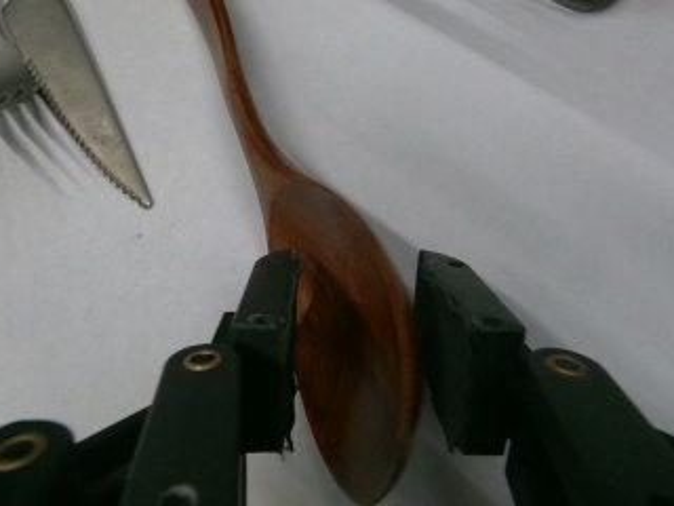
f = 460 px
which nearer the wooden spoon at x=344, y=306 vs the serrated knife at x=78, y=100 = wooden spoon
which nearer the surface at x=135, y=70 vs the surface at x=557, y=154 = surface at x=557, y=154
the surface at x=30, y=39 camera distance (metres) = 0.151
